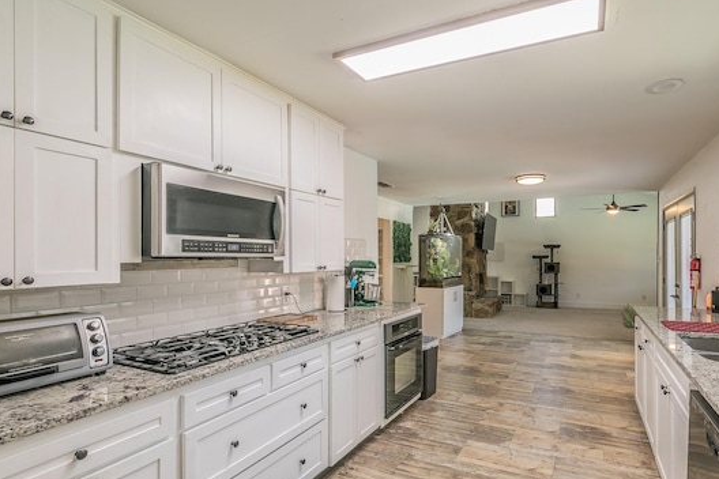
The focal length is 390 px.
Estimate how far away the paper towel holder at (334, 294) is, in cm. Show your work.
Opposite edges: (334, 272), (334, 312)
Real size: about 31.6 cm
Apparent size = 312 - 272 = 40 px
Depth = focal length * real size / apparent size = 390 * 31.6 / 40 = 308.1 cm
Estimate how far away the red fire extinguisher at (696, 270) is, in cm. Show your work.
Opposite edges: (696, 255), (695, 290)
Real size: about 34.6 cm
Apparent size = sqrt((696 - 695)^2 + (290 - 255)^2) = 35 px
Depth = focal length * real size / apparent size = 390 * 34.6 / 35 = 385.5 cm
